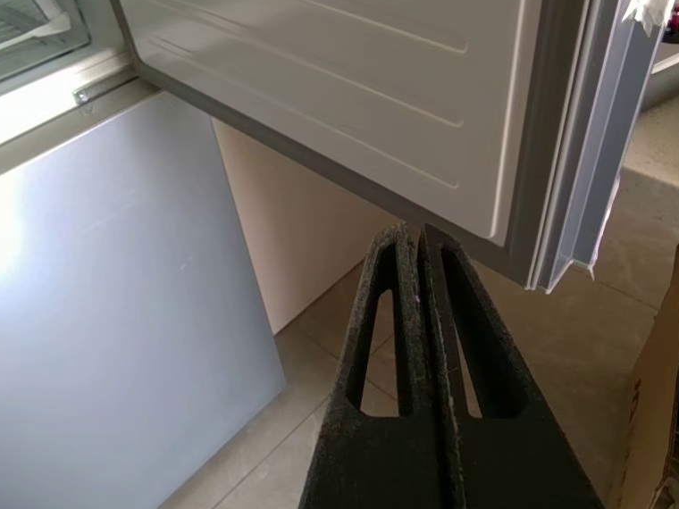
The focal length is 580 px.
point (643, 232) range from camera (m): 1.539
point (231, 251) range from camera (m): 0.982
point (587, 363) range from camera (m): 1.286
point (217, 14) range from camera (m): 0.540
point (301, 246) range from camera (m): 1.261
point (513, 206) range from camera (m): 0.402
depth at point (64, 304) (m): 0.785
point (587, 363) distance from point (64, 304) (m): 1.073
